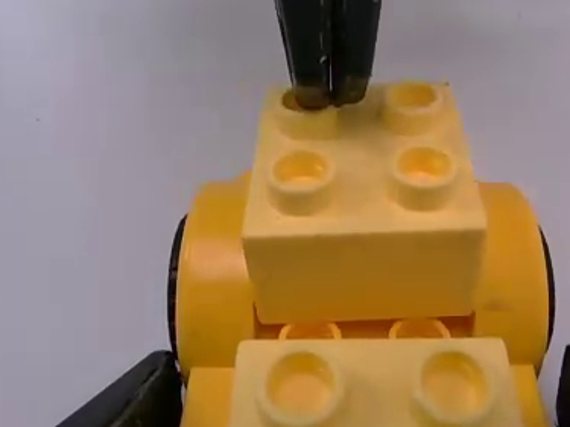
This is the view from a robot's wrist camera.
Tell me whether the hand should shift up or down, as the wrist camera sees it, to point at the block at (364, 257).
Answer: In the wrist camera image, pointing straight at the block at (364, 257) requires the gripper to move up.
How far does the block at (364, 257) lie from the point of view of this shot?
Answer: Relative to the camera, the block at (364, 257) sits at a depth of 7.9 cm.
